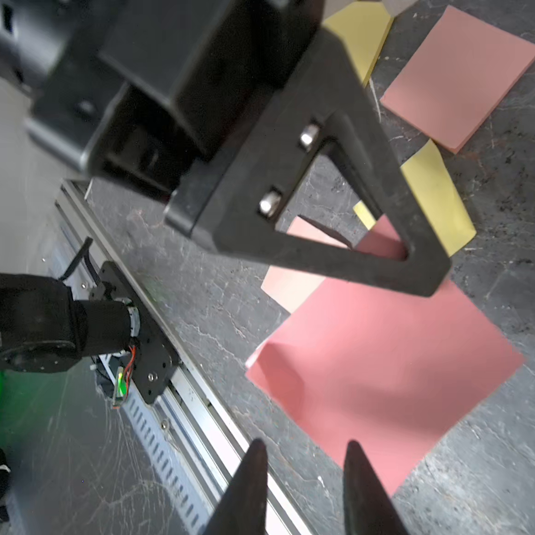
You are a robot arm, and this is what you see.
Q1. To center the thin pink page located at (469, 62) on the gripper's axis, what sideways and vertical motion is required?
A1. right 11.7 cm and up 11.8 cm

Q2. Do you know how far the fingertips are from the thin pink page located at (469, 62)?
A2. 26.6 cm

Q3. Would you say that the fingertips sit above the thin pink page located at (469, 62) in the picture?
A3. no

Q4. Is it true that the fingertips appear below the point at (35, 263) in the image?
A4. yes

